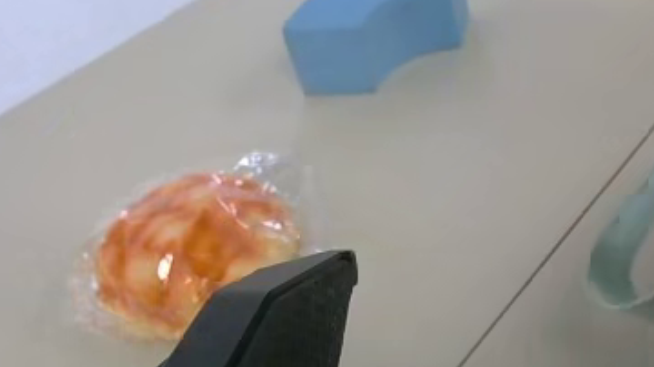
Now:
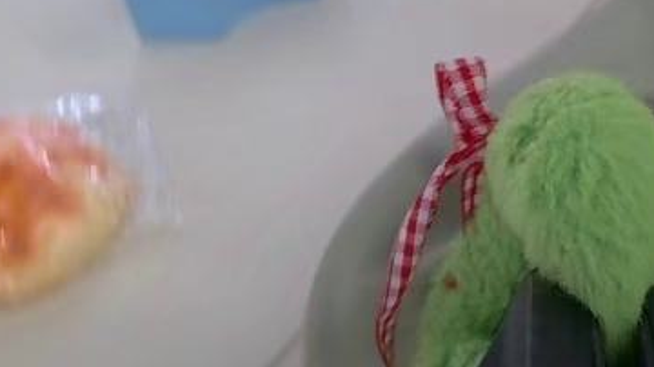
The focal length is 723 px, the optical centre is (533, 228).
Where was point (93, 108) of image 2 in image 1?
[271, 164]
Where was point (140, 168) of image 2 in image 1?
[309, 215]
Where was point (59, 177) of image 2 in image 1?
[246, 227]
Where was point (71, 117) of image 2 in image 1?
[254, 173]
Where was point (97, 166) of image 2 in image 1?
[276, 216]
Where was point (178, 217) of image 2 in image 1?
hidden
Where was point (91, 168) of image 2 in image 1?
[271, 218]
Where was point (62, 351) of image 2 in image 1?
out of view
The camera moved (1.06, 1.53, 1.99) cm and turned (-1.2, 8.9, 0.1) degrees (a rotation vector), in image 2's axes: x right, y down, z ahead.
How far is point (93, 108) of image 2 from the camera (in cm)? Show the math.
Match in image 1: (271, 164)
Lens distortion: small
Corrected for the turn = (271, 164) rotated by (1.2, -8.9, -0.1) degrees = (134, 144)
Parallax in x = 134 - 93 = 41 px
Pixels from centre = 134 - 533 = -399 px
Depth = (focal length * move right - pixels from centre * move ahead) / parallax = (723 * 1.06 - (-399) * 1.99) / 41 = (766.38 - (-794.01)) / 41 = 1560.39 / 41 = 38.1 cm
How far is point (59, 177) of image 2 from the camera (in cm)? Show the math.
Match in image 1: (246, 227)
Lens distortion: too large to triangulate
Depth by eye: about 30.6 cm
